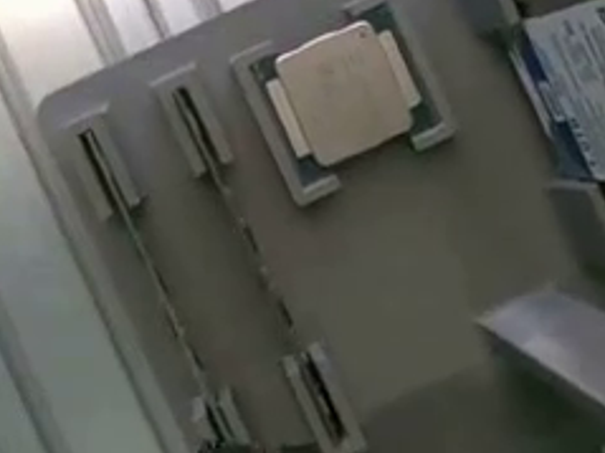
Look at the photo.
Does the silver processor chip measure under 0.02 m across?
=> no
In the picture, does the path from the silver processor chip to the holder @ [165, 246] go down or up?
=> down
Consider the silver processor chip. Is the holder @ [165, 246] to its right or its left in the image?
=> left
